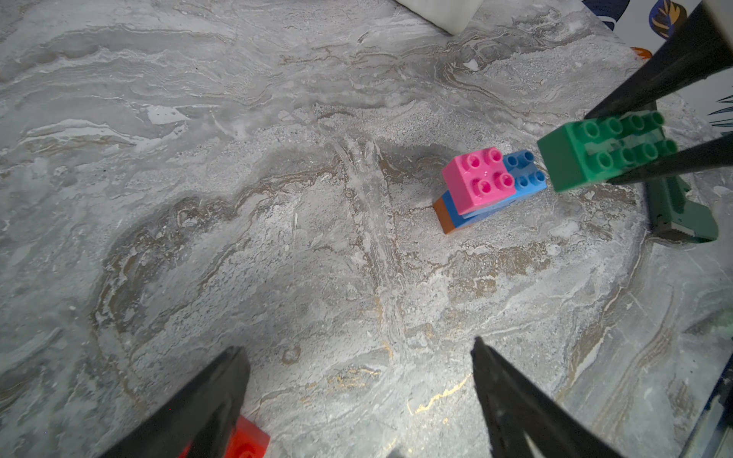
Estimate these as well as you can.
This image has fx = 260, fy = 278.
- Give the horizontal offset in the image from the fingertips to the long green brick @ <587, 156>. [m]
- 0.124 m to the right
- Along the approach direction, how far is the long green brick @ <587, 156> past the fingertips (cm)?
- 7.7 cm
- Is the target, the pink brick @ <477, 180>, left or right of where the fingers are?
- Right
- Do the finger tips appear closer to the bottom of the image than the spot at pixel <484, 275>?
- Yep
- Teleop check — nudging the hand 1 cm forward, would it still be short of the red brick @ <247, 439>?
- Yep
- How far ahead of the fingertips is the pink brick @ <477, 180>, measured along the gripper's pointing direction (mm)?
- 91 mm
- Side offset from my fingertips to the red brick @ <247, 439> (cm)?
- 7.1 cm to the left
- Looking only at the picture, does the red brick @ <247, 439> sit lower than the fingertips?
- Yep
